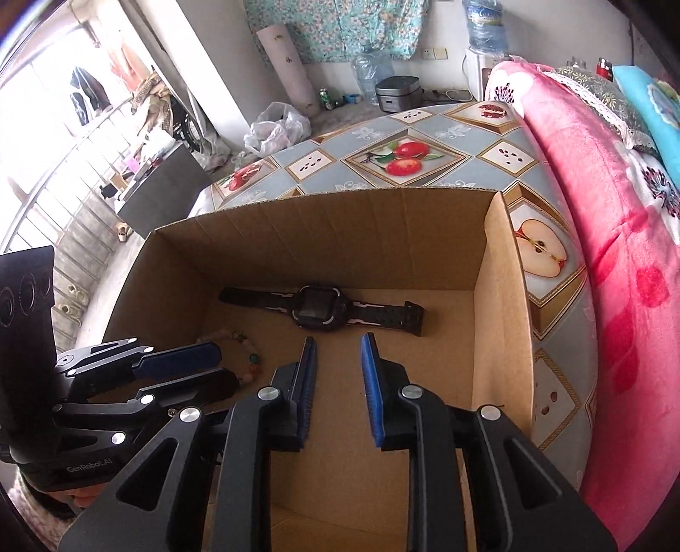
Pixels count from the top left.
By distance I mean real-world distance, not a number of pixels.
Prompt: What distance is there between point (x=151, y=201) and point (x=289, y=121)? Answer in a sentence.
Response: Between point (x=151, y=201) and point (x=289, y=121), the distance is 94.7cm.

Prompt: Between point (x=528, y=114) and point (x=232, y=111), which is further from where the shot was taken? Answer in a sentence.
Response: In terms of distance to the camera, between point (x=232, y=111) and point (x=528, y=114) the larger belongs to point (x=232, y=111).

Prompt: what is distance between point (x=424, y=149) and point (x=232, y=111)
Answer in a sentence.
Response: Going straight from point (x=424, y=149) to point (x=232, y=111) covers 157.1cm.

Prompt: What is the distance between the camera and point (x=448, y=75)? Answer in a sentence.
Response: In camera coordinates, point (x=448, y=75) has a depth of 127.3cm.

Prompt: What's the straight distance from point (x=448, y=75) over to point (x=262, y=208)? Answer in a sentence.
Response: distance from point (x=448, y=75) to point (x=262, y=208) is roughly 194.7cm

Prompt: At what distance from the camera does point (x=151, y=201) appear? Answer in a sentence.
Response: The z-distance from the camera to point (x=151, y=201) is 113.1cm.

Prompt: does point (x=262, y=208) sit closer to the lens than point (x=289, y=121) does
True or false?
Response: true

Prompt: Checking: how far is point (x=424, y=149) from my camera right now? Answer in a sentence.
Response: The distance from the camera to point (x=424, y=149) is 32.3cm.

